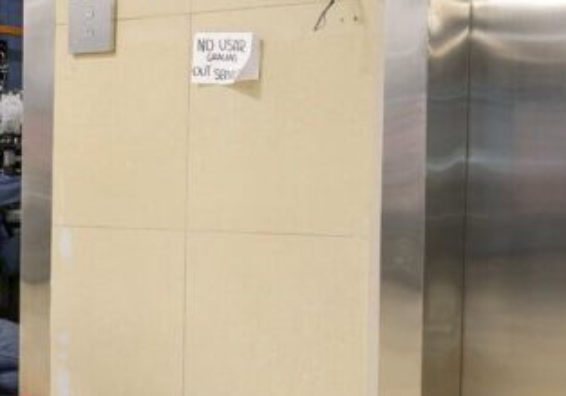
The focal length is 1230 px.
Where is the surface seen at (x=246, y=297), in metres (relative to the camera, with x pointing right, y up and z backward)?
(-0.12, -0.32, -3.96)

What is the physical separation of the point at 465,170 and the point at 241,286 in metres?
0.81

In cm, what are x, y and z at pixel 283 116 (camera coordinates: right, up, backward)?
(0, 26, -389)

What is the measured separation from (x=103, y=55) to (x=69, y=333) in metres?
0.99

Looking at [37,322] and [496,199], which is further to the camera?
[37,322]

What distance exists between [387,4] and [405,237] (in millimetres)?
689

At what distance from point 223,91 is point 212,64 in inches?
3.8

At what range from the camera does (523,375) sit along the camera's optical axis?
12.1ft

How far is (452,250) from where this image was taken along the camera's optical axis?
3728 mm

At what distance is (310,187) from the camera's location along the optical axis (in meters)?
3.83

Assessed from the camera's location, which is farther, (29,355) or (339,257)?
(29,355)

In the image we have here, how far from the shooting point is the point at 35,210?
14.8 ft

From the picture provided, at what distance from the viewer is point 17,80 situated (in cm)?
594

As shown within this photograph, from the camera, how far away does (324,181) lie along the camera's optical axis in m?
3.79

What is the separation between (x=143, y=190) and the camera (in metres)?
4.22

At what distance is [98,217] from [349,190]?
105cm

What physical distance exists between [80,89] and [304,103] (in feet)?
3.16

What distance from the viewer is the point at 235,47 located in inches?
157

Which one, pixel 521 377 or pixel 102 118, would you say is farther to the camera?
pixel 102 118

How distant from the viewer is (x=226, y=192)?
4024mm

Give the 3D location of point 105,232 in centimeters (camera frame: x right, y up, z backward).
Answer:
(-62, -12, -432)
